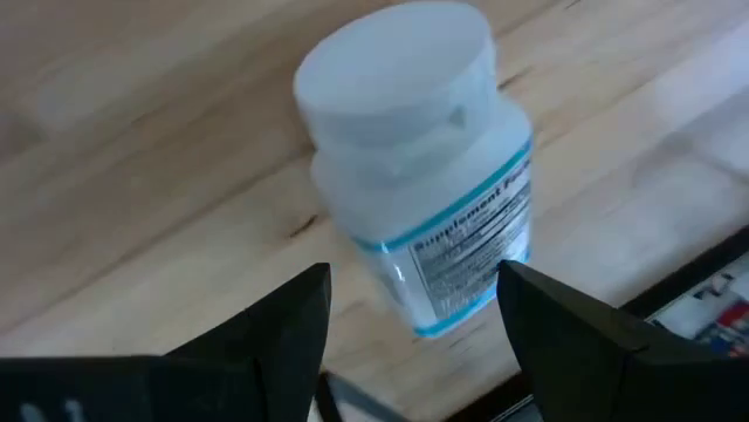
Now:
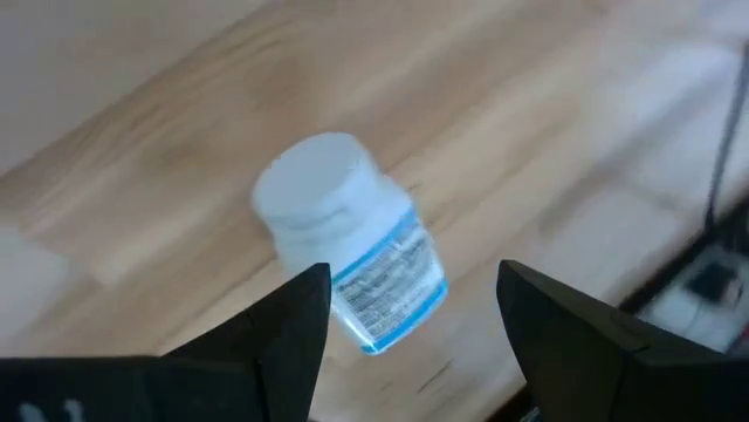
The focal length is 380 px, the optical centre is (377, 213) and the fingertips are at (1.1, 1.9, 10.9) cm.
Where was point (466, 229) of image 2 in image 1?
[561, 154]
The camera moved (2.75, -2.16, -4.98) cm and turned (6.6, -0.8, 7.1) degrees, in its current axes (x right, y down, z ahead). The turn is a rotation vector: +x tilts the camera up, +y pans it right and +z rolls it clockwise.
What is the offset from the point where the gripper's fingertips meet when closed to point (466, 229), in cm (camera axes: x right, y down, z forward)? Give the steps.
Same point in image 1: (561, 154)
Lens distortion: small
Without the rotation = (561, 154) rotated by (-6.6, 0.8, -7.1) degrees = (559, 176)
Parallax in x = 559 - 466 = 93 px
Pixels from centre = 559 - 377 = 182 px
Depth = (focal length · move right - pixels from centre · move ahead) / parallax = (380 · 2.75 - 182 · (-4.98)) / 93 = (1045 - (-906.36)) / 93 = 1951.36 / 93 = 21.0 cm
Right of the camera = (x - centre x) · depth / focal length = (466 - 377) · 21.0 / 380 = 4.9 cm
Down from the camera = (y - centre y) · depth / focal length = (229 - 213) · 21.0 / 380 = 0.9 cm
Offset = (right, down, depth) - fingertips = (4.9, 0.9, 21.0) - (1.1, 1.9, 10.9) = (3.8, -1.0, 10.1) cm
Would the fingertips close on that exact spot? no
